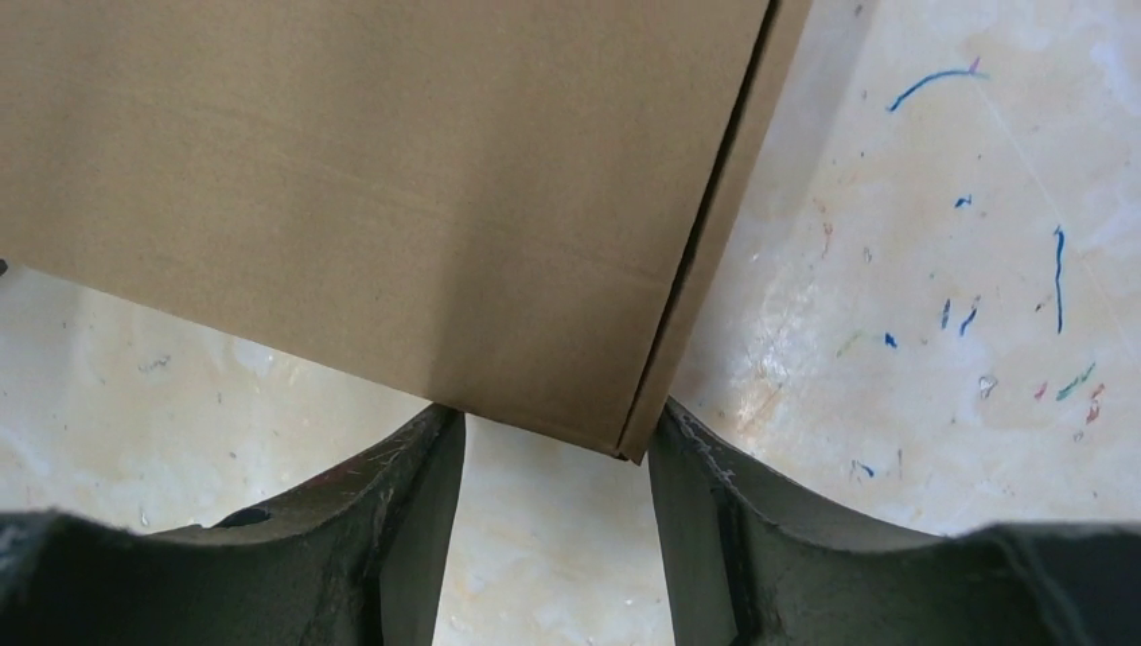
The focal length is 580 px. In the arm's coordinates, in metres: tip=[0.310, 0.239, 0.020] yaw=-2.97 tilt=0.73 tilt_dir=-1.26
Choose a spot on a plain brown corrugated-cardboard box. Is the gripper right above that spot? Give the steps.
Plain brown corrugated-cardboard box: pixel (413, 187)
Spot straight below the gripper: (555, 407)
Offset right in the picture ~ -0.025 m
Offset up in the picture ~ 0.053 m
Picture right, in the arm's axes = (cos(yaw), sin(yaw)) = (cos(-2.97), sin(-2.97)) = (-0.985, -0.171)
Picture up, in the arm's axes = (-sin(yaw), cos(yaw)) = (0.171, -0.985)
Move = offset right * picture right + offset up * picture up = -0.025 * (-0.985, -0.171) + 0.053 * (0.171, -0.985) = (0.034, -0.048) m
Goal = tip + move = (0.310, 0.239) + (0.034, -0.048) = (0.344, 0.191) m
Length of the move = sqrt(0.034**2 + (-0.048)**2) = 0.059 m
Lined up (within 0.02 m)? 0.059 >= 0.02, so no
